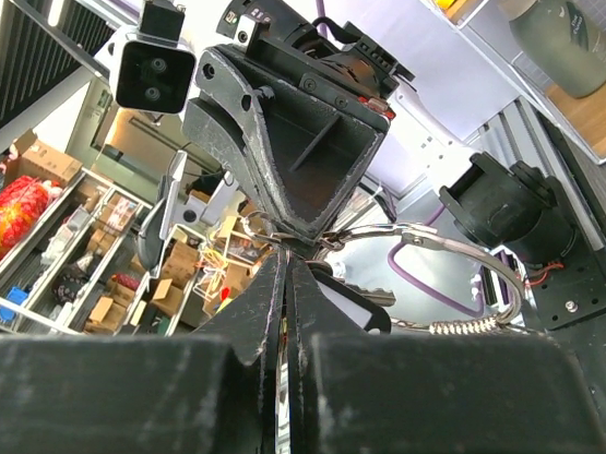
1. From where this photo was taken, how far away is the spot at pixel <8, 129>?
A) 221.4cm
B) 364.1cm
B)
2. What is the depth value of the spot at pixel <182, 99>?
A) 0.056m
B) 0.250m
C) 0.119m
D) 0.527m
B)
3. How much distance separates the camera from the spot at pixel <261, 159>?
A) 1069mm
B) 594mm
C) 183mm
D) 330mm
C)
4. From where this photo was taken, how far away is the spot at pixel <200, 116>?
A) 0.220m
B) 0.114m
A)
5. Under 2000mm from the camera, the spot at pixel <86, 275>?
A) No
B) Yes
A)
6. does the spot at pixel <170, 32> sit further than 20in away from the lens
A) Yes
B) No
B)
